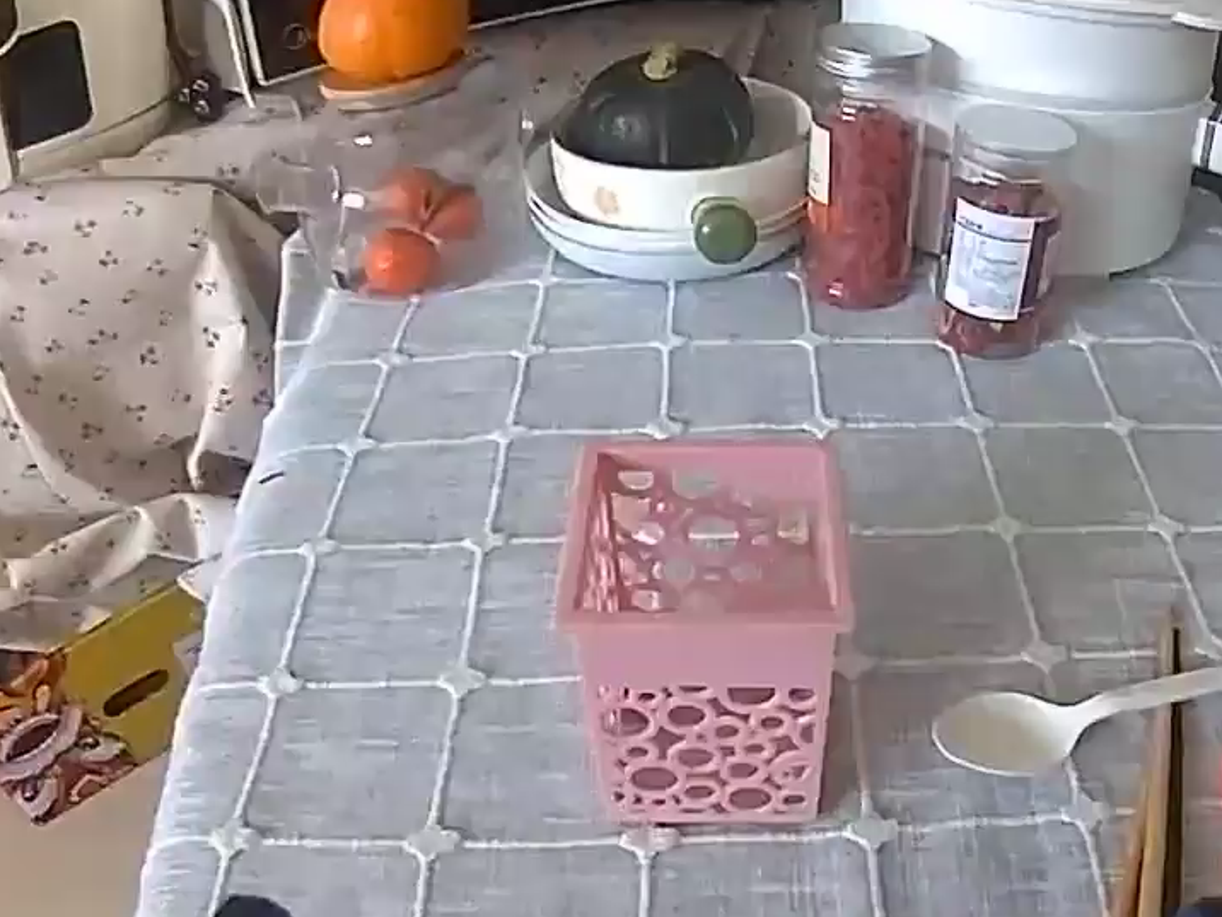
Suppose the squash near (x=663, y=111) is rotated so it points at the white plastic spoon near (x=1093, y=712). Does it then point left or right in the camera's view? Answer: right
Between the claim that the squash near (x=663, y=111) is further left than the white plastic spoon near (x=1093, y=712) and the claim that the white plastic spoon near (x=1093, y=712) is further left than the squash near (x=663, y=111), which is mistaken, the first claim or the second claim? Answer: the second claim
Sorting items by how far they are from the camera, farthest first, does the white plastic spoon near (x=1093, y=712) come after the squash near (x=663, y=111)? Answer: yes
